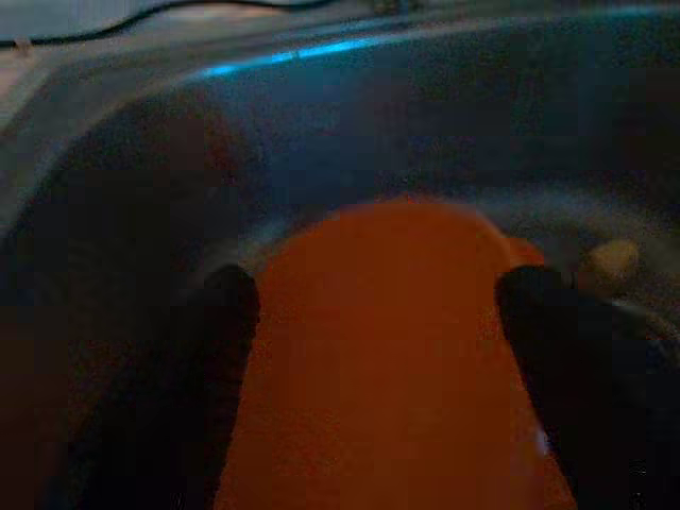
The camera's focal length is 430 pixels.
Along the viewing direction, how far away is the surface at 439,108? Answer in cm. Estimated at 33.0 cm.
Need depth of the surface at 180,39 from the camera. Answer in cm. The surface at 180,39 sits about 32.0 cm away.
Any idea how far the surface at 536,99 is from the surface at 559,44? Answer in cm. Somewhere around 4.0 cm.
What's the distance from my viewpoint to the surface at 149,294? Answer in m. That's 0.284 m.
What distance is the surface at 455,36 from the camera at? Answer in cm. About 29.9 cm from the camera.
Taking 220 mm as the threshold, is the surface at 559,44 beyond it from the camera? Yes.
